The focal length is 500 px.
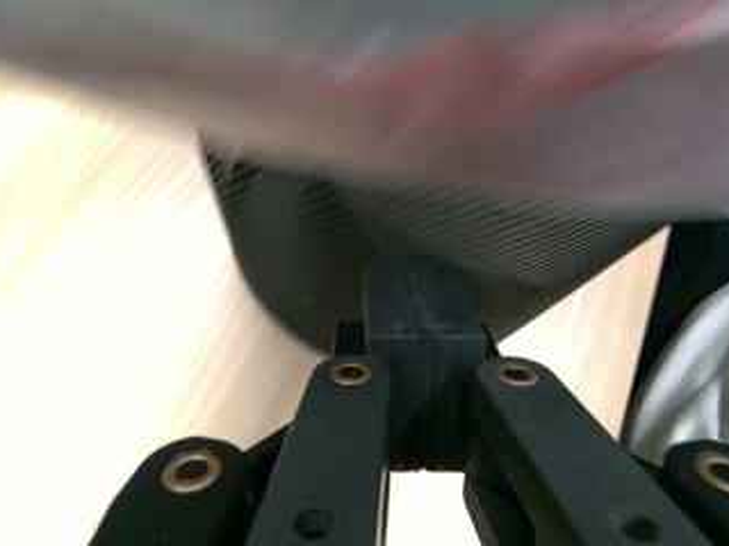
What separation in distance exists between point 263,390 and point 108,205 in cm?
14.3

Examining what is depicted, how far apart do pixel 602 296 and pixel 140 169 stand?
0.950ft

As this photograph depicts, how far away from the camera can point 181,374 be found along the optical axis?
0.806 feet

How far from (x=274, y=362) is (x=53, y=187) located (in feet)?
0.552

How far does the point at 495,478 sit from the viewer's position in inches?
2.92

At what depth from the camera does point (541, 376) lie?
7.6 centimetres

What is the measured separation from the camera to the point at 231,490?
56 millimetres

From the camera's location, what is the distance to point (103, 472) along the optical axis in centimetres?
22.2

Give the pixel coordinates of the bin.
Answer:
(336, 249)

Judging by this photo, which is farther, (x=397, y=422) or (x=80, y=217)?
(x=80, y=217)

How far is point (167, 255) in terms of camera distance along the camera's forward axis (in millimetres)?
274

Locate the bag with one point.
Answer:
[515, 103]

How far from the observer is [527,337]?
279 millimetres

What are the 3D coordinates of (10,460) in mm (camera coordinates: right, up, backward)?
(-159, -85, -220)

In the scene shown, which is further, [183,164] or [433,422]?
[183,164]

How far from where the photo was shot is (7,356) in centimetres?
23.9

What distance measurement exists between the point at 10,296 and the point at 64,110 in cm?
13.0

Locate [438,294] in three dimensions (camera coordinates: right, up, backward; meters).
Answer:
(0.016, -0.005, -0.109)

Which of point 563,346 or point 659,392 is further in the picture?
point 659,392
